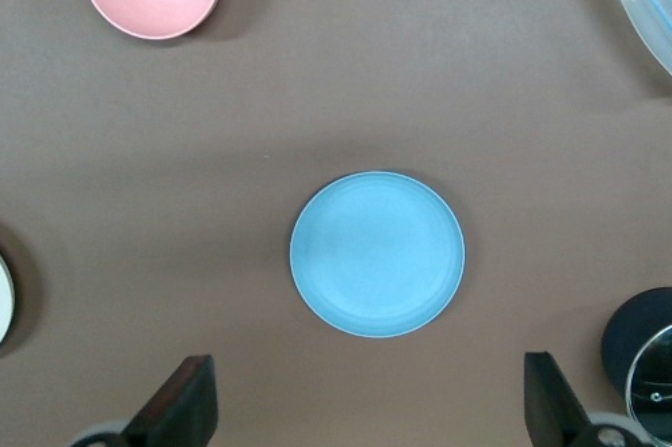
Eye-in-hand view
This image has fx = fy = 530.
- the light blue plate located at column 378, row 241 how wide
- 20.2 cm
